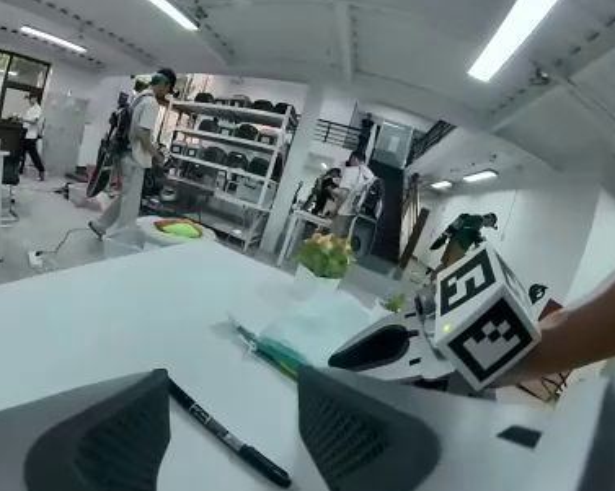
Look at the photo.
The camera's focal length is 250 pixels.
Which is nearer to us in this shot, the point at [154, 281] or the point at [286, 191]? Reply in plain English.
Should be the point at [154, 281].

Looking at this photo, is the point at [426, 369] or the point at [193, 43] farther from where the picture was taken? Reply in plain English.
Farther: the point at [193, 43]

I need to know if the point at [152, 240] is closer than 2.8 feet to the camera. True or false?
False.

